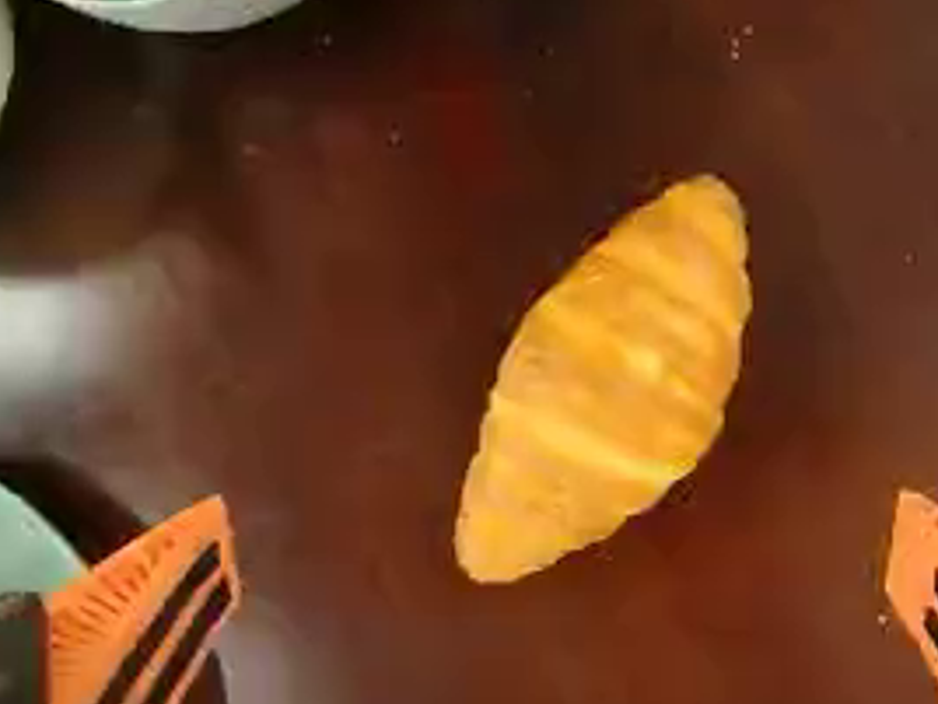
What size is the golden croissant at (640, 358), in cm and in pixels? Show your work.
Real span ≈ 12.5 cm
Endpoints: (457, 542), (744, 255)
Span in the image = √((744 − 457)² + (542 − 255)²) = 406 px
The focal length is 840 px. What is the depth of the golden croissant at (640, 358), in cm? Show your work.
Depth = focal length × real span / span in the image = 840 × 12.5 / 406 = 25.9 cm
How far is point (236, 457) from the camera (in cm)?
31.9
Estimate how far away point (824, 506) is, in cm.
26.9
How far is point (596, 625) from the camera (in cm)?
28.3
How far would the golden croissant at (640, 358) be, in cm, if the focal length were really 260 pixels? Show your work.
Depth = focal length × real span / span in the image = 260 × 12.5 / 406 = 8.0 cm
